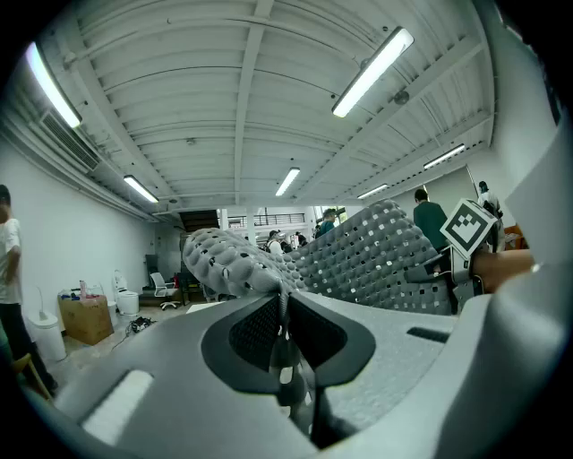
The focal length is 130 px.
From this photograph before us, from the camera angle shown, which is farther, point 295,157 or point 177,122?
point 295,157

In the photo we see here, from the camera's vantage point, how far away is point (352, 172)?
302.7 cm

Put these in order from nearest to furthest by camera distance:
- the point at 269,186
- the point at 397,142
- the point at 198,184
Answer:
the point at 397,142, the point at 198,184, the point at 269,186

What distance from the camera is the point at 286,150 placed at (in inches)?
81.45

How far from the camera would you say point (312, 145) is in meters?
2.016

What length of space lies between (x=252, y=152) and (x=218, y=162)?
0.647 metres

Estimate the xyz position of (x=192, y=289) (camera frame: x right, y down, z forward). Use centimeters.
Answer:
(-242.7, 157.2, 291.7)

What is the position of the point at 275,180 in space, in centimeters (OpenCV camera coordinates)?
(-24.5, -112.7, 306.2)

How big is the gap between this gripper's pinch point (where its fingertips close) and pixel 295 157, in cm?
257.1

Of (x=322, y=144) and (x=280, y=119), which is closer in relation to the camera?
(x=280, y=119)

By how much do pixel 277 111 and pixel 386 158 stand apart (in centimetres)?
260.2

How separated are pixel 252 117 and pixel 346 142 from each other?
1.565 metres

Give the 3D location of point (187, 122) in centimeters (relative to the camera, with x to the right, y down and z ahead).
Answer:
(-117.9, -127.8, 115.3)

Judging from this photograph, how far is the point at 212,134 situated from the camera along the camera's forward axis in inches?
57.90

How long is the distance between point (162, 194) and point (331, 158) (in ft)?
12.184

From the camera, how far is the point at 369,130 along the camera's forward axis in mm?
1547

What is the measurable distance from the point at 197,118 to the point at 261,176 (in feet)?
5.631

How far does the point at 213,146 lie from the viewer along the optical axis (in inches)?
66.36

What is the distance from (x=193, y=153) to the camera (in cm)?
170.5

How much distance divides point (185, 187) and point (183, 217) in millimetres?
1544

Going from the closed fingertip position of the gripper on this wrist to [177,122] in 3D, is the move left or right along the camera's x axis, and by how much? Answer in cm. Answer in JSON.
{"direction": "left", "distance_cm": 129.7}

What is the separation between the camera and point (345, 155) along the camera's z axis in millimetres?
2100

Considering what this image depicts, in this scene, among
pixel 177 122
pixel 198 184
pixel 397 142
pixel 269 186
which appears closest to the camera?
pixel 177 122

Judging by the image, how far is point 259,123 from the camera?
4.796 feet

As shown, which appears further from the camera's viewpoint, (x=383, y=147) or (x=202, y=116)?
(x=383, y=147)

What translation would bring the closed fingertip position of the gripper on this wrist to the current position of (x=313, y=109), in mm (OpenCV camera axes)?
(339, -1523, 1224)
